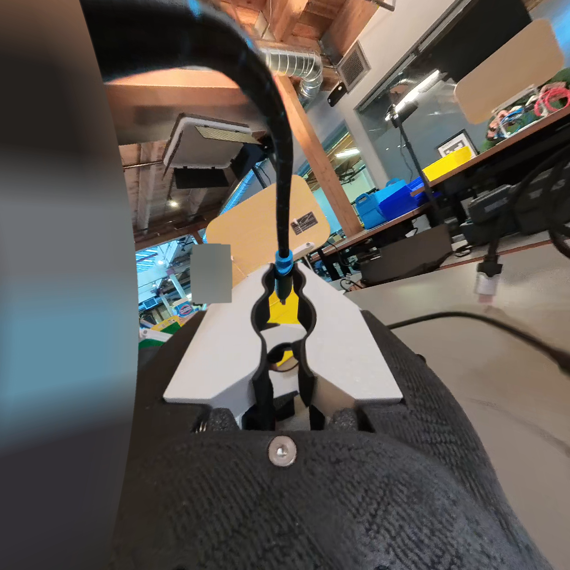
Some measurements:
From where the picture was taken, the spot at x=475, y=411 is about 16.8 cm away.
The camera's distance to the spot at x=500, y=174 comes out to 136.3 cm.
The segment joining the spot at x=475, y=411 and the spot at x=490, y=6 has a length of 161.8 cm.
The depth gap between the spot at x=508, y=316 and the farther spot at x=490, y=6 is 72.9 cm.
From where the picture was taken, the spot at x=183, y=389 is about 6.6 cm away.
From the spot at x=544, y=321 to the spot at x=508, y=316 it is 2.8 cm.
